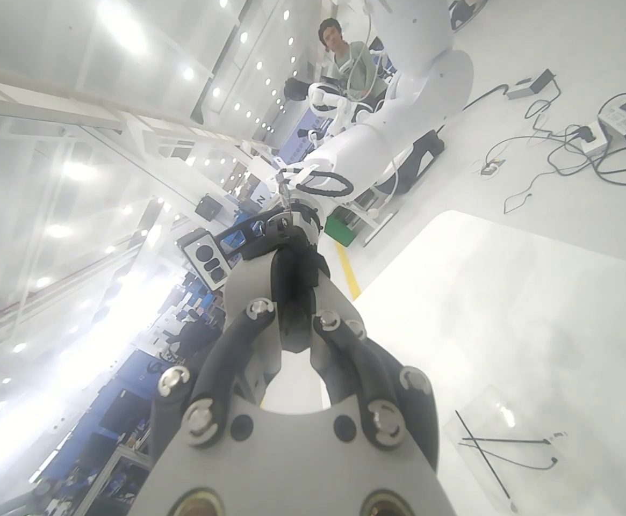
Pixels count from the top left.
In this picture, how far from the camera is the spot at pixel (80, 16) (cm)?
485.7 cm.
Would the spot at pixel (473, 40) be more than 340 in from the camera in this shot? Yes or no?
No.
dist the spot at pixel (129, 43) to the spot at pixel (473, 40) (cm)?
800.2 cm.
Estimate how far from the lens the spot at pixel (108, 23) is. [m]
5.370 m.
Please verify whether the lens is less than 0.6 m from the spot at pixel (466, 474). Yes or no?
Yes.
